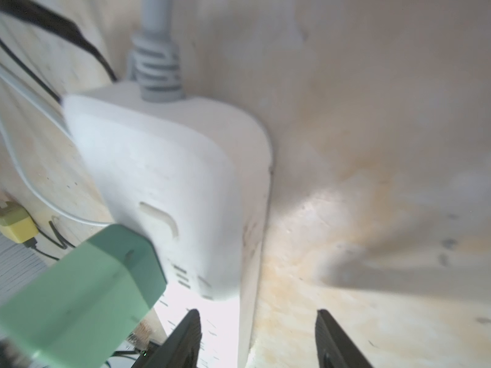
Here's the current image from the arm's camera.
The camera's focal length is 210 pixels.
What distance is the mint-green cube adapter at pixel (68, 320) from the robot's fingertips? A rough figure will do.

roughly 72mm

